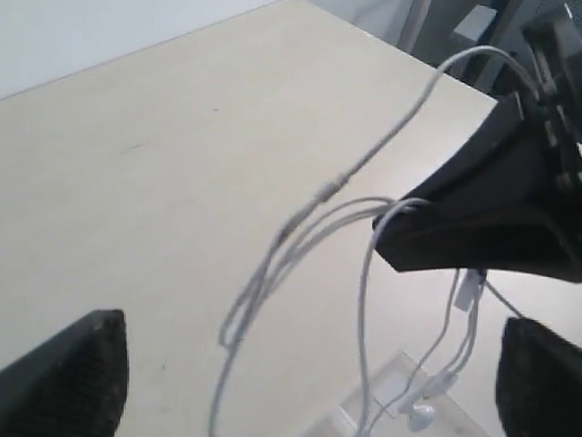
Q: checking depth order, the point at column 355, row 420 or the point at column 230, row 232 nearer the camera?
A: The point at column 355, row 420.
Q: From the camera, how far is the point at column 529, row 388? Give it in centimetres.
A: 10.5cm.
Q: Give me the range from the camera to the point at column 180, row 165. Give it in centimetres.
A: 58.1cm.
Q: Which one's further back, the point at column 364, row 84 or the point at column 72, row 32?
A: The point at column 364, row 84.
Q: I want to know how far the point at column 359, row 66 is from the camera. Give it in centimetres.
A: 79.8cm.
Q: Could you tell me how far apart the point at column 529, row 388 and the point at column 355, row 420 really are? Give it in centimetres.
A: 33.7cm.
